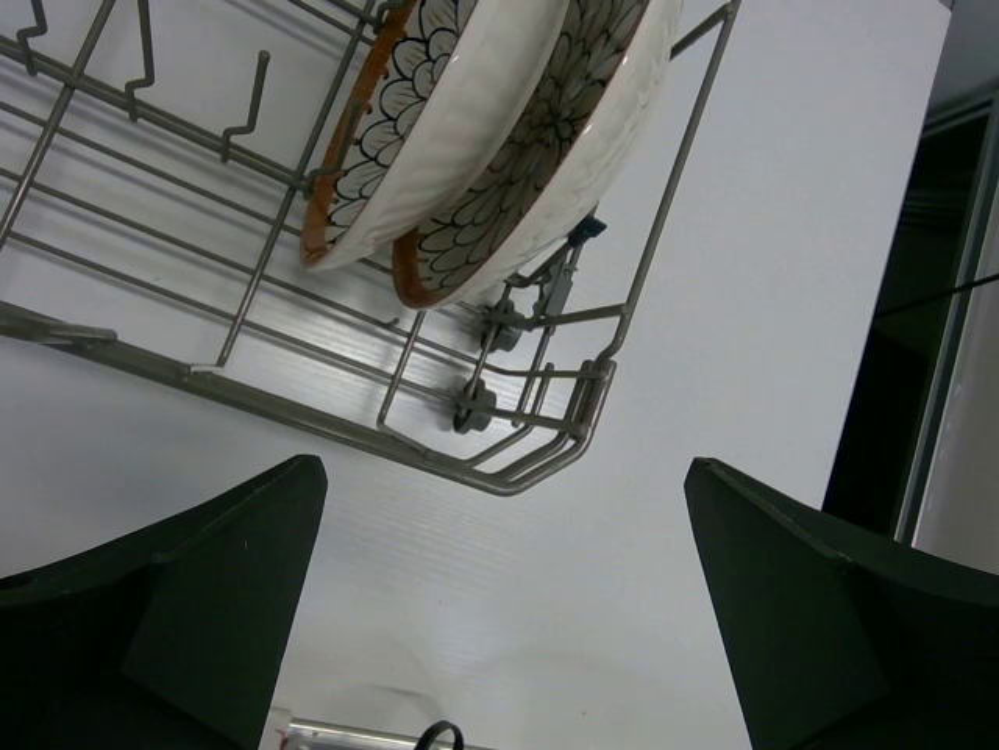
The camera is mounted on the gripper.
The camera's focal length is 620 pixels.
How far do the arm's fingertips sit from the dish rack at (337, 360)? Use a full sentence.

The gap between the jaw tips and the dish rack at (337, 360) is about 23.0 cm.

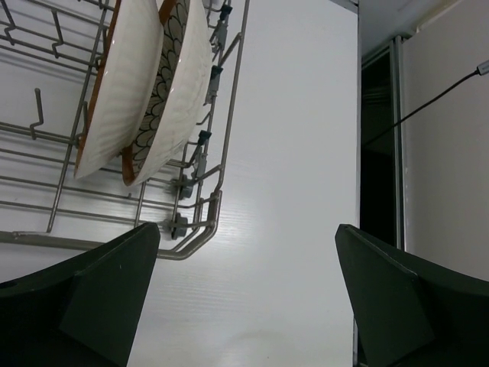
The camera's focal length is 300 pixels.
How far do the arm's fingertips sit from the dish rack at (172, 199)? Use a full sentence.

The gap between the jaw tips and the dish rack at (172, 199) is about 27.6 cm.

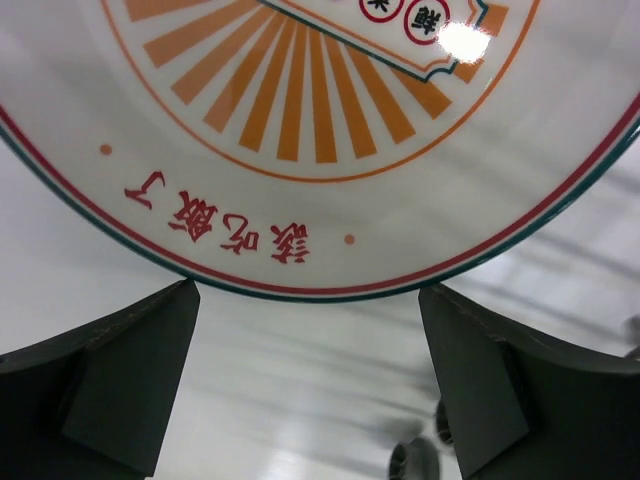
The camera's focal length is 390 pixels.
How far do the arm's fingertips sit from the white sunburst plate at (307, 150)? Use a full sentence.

The gap between the jaw tips and the white sunburst plate at (307, 150) is about 5.2 cm.

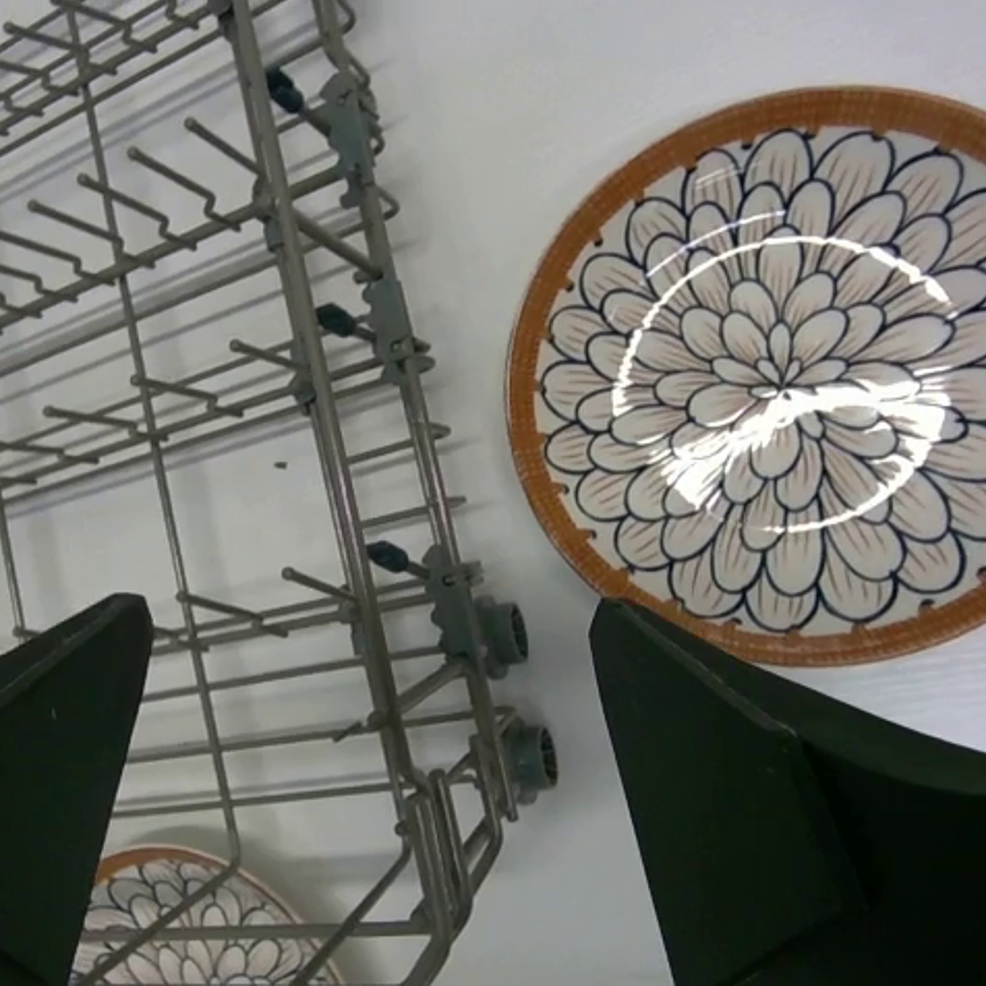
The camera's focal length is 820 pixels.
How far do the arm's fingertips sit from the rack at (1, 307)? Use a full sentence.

The gap between the jaw tips and the rack at (1, 307) is about 38.4 cm.

